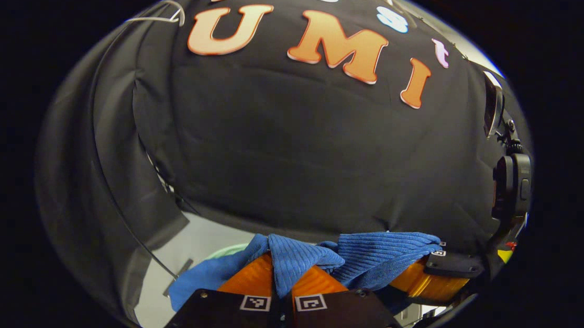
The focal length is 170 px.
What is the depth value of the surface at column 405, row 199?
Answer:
around 0.850 meters
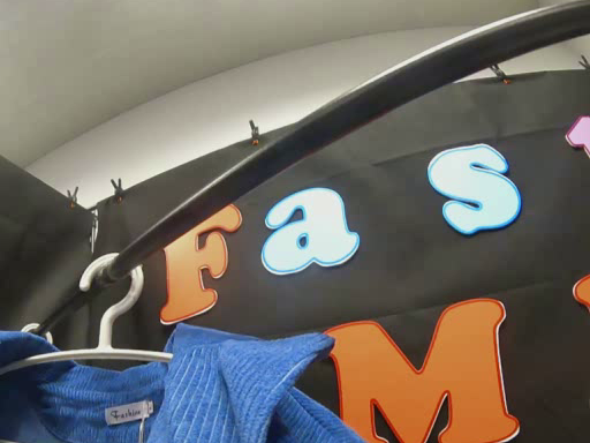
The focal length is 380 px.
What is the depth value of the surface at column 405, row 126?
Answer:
around 0.985 meters
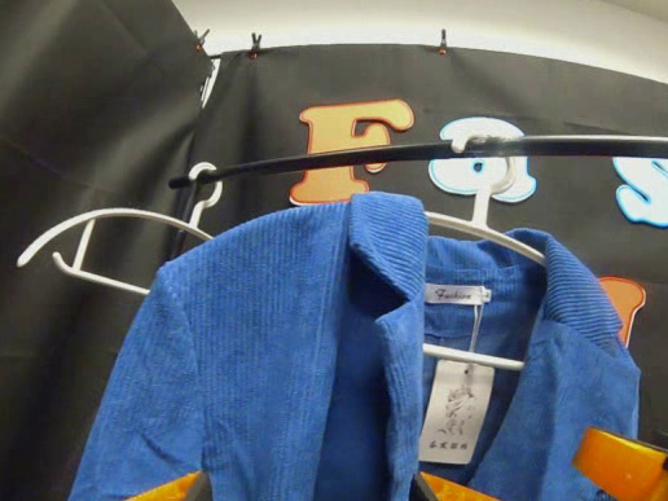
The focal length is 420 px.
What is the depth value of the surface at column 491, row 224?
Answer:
around 0.755 meters
